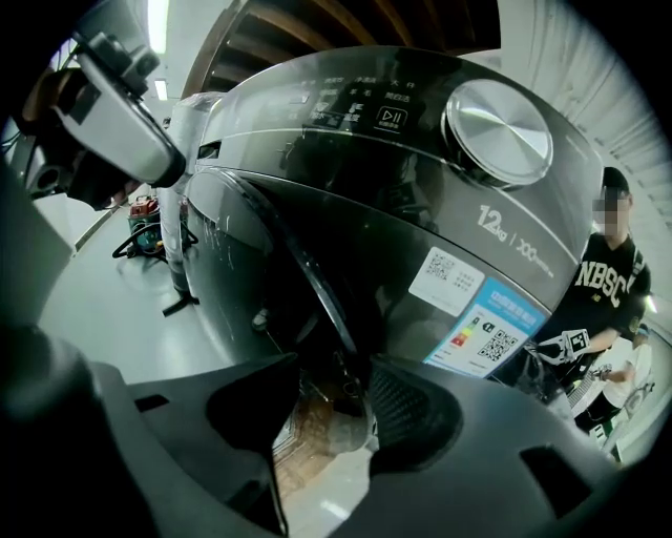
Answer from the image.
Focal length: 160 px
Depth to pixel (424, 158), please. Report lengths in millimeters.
68 millimeters
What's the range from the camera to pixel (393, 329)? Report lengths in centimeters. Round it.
11 centimeters
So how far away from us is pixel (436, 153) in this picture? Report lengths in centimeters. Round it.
6 centimeters
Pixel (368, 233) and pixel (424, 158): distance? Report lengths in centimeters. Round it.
6 centimeters
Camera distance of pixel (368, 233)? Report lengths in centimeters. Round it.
10 centimeters
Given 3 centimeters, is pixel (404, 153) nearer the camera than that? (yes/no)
no
